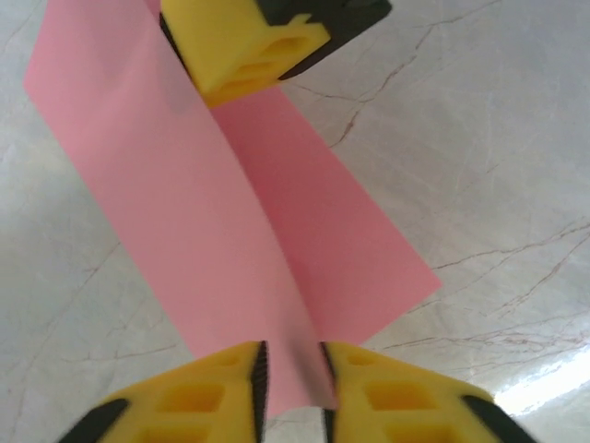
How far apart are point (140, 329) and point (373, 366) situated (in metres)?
0.12

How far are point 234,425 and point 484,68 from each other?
5.18 inches

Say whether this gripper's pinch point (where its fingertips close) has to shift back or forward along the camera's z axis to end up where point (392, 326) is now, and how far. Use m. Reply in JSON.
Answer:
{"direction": "forward", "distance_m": 0.035}

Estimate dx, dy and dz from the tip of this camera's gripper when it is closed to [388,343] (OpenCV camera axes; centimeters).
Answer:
(3.4, 0.8, 3.5)

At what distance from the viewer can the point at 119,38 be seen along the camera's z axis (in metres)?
0.16

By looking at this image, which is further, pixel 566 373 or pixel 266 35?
pixel 566 373

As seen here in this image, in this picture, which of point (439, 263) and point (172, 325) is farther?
point (172, 325)

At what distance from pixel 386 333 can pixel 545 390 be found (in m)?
0.05

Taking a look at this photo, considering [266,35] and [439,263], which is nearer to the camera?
[266,35]

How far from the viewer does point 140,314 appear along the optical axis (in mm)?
155

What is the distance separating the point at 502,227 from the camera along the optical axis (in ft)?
0.39

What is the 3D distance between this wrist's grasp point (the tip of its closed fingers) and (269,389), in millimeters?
54

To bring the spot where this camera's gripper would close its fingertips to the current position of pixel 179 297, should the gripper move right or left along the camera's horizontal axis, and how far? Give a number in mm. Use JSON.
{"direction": "left", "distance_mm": 47}

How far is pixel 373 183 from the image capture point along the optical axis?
0.13 metres

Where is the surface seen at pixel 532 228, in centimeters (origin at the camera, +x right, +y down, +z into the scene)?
(7.9, 0.2, 11.7)

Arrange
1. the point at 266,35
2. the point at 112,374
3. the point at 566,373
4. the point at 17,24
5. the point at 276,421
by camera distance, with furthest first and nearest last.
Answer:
the point at 17,24 → the point at 112,374 → the point at 276,421 → the point at 566,373 → the point at 266,35

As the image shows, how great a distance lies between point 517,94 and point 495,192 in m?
0.03

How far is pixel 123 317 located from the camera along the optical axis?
0.16 m

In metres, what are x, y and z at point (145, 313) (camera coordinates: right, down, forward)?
(-0.062, 0.039, 0.154)

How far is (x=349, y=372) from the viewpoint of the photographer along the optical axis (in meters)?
0.07

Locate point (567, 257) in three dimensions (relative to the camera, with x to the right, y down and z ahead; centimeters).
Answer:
(8.8, 1.1, 11.4)

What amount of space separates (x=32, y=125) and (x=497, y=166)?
0.21m

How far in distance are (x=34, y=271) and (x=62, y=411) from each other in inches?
2.58

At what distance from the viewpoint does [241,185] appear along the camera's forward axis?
0.14 m

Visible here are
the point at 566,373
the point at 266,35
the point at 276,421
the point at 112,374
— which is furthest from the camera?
the point at 112,374

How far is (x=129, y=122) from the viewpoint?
0.527 feet

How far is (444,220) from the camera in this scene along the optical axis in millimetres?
124
